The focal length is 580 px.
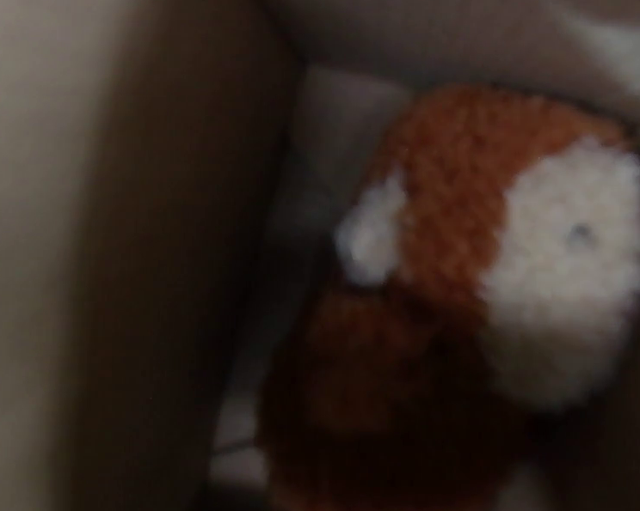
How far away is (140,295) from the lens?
130 millimetres

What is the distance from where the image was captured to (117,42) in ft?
0.29

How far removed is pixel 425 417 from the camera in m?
0.15

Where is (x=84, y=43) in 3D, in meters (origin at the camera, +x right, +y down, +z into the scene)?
(-0.039, -0.036, 0.084)

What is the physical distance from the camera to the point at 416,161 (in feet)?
0.51

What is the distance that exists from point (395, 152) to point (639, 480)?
112 millimetres

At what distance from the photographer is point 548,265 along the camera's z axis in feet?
0.47

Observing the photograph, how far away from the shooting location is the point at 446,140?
0.496ft

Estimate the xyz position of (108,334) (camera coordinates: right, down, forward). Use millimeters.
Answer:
(-47, 17, 120)

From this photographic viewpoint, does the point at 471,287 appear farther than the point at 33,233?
Yes

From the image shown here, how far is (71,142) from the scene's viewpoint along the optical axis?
9.1cm

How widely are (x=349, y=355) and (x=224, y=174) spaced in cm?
6.1

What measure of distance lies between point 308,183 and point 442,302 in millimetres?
84

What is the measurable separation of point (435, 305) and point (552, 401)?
4.6cm

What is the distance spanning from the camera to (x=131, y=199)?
113mm

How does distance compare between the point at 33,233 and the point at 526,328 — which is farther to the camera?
the point at 526,328
